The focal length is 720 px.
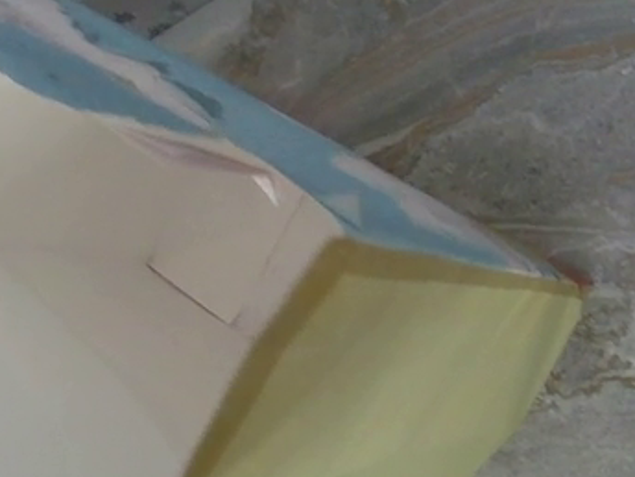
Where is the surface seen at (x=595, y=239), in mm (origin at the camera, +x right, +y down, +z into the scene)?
(116, 1, 325)

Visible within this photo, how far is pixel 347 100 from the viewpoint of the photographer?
377mm

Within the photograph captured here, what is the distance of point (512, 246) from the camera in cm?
33.7

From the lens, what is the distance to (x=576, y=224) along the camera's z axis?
32.8 cm

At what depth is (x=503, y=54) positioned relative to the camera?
348 millimetres

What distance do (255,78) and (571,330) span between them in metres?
0.206

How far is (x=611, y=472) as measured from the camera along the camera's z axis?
313 mm

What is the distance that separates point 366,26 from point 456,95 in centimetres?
6.1

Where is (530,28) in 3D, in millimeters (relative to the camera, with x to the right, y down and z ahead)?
(94, -94, 344)

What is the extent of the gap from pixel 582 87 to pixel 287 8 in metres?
0.157

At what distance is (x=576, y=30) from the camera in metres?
0.336

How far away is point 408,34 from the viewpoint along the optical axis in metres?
0.368

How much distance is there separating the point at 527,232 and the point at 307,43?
0.151m

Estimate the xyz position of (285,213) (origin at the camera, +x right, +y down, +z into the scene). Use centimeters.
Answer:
(-1.7, -1.3, 37.0)

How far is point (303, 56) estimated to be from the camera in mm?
390

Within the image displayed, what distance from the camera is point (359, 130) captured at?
0.373m
